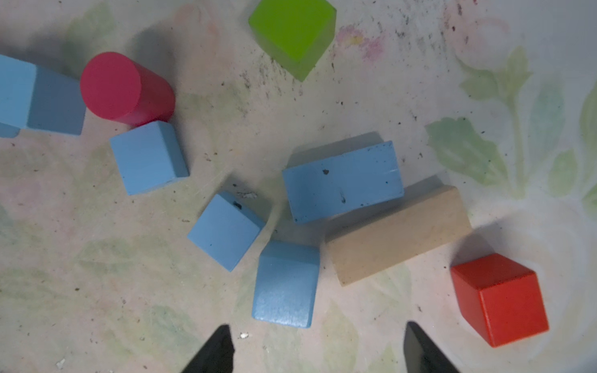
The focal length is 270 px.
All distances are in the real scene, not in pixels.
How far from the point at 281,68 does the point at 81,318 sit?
18.7 cm

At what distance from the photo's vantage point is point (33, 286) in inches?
6.95

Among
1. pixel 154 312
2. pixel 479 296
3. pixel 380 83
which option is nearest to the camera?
pixel 479 296

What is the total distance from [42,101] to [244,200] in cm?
11.0

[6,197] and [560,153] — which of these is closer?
[560,153]

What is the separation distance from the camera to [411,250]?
0.142m

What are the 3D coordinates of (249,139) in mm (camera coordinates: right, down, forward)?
(-28, -25, 159)

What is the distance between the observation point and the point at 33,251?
0.175 meters

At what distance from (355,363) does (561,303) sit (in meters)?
0.125

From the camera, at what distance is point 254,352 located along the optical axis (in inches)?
6.62

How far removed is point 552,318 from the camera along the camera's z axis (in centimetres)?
15.2

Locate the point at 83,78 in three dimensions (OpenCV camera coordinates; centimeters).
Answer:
(-10.1, -4.7, 13.2)

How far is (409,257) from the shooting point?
14.2 cm

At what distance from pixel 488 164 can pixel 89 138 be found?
0.767 feet

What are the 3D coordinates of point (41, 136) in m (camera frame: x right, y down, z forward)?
(-0.153, -0.028, 0.169)

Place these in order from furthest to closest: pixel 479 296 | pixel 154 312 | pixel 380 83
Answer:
pixel 154 312 > pixel 380 83 > pixel 479 296

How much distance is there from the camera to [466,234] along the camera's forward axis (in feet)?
0.459

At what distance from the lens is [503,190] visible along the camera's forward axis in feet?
0.492

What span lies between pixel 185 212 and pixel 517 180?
0.194m

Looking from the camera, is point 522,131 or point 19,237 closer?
point 522,131

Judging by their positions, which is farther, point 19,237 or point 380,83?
point 19,237

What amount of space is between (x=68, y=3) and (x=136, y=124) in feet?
0.269

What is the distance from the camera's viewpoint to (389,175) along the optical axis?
14.0 cm
